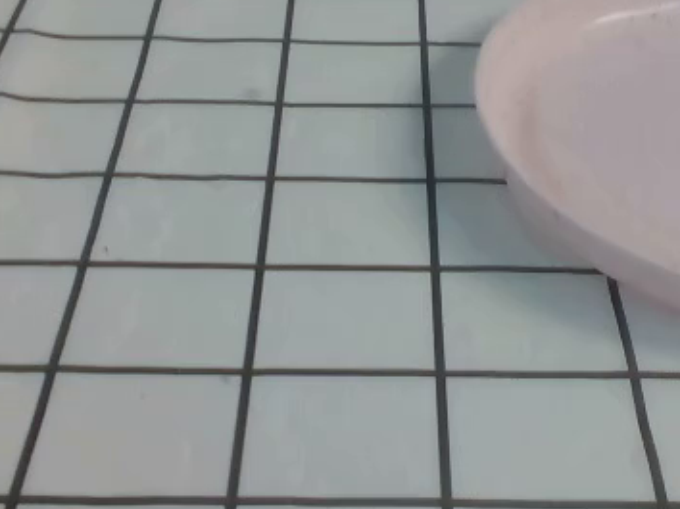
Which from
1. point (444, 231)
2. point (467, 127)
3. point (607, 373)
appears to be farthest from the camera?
point (467, 127)

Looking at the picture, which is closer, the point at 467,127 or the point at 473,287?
the point at 473,287

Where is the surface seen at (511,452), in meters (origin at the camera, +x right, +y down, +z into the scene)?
(0.040, 0.046, 0.269)

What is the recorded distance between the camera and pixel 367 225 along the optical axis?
334 mm

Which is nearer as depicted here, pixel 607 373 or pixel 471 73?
pixel 607 373

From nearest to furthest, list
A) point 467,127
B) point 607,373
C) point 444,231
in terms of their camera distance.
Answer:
point 607,373 → point 444,231 → point 467,127

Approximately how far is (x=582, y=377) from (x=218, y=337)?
9.4 centimetres

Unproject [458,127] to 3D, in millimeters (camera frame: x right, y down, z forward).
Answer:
(38, -40, 368)

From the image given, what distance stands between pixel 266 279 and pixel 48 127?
0.105m

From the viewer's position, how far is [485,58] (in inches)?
14.41

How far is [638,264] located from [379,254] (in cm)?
7.3

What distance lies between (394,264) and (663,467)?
9.4 centimetres

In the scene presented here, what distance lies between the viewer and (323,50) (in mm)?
406

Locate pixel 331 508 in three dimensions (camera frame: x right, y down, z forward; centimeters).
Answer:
(-0.2, 5.7, 25.9)

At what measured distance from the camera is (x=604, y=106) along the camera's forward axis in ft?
1.212

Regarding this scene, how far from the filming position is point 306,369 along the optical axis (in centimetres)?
29.2

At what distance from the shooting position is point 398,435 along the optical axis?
0.900ft

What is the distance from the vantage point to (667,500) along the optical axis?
0.257 metres

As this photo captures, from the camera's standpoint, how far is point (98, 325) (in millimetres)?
307

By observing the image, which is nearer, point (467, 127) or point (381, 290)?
point (381, 290)

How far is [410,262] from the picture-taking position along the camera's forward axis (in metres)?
0.321

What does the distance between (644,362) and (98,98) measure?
20.1cm
